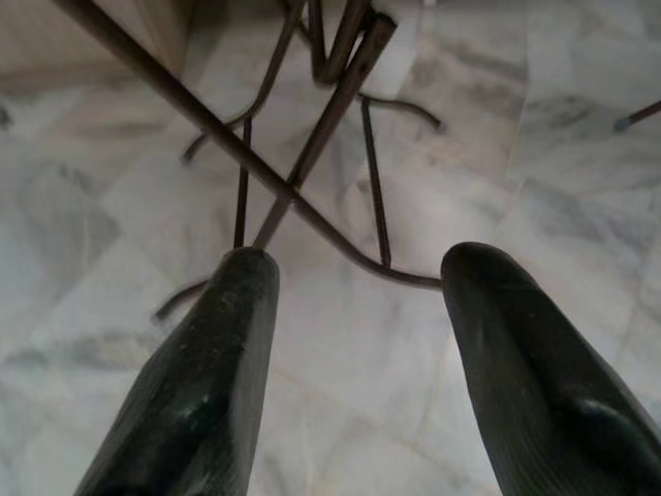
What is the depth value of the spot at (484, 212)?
87.1 centimeters
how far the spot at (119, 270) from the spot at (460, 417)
70.6 centimeters
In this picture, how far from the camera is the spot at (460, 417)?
68.0 centimeters
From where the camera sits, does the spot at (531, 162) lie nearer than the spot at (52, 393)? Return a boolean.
false
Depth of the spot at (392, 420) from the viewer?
68.5 centimeters
